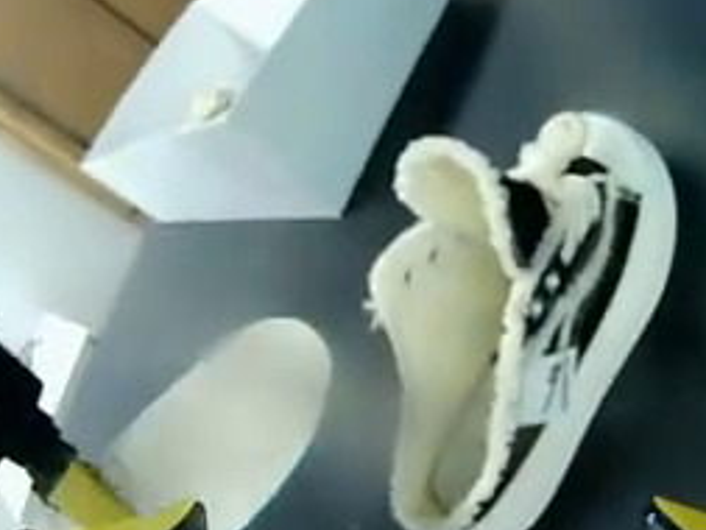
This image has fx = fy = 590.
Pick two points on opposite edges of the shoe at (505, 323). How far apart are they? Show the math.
Real size ≈ 13.7 cm
Edges: (369, 290), (626, 354)
Apparent size = √((626 − 369)² + (354 − 290)²) = 265 px
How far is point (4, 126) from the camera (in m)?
1.100
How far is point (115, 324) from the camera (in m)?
0.692
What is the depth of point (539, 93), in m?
0.444
